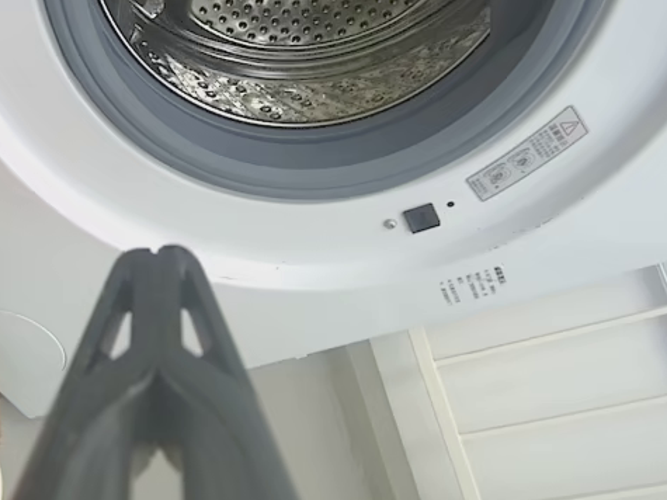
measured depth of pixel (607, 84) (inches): 19.0
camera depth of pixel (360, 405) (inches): 75.7
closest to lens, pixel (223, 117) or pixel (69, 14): pixel (69, 14)
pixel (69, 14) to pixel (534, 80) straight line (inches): 12.0
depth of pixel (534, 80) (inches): 18.9
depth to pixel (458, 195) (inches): 21.3
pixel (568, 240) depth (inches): 21.5
